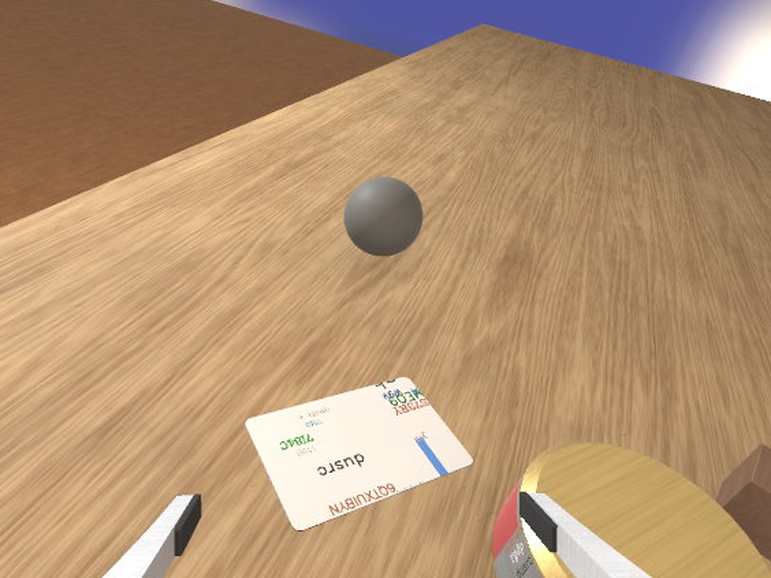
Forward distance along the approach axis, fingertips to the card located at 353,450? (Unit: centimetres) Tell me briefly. Still 7 centimeters.
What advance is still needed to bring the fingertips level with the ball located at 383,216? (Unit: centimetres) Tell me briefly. That'd be 17 centimeters.
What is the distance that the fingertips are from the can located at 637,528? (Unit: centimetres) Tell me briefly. Distance is 10 centimeters.
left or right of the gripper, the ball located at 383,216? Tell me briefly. It's right for the ball located at 383,216.
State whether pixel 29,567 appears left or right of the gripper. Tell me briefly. Should be left.
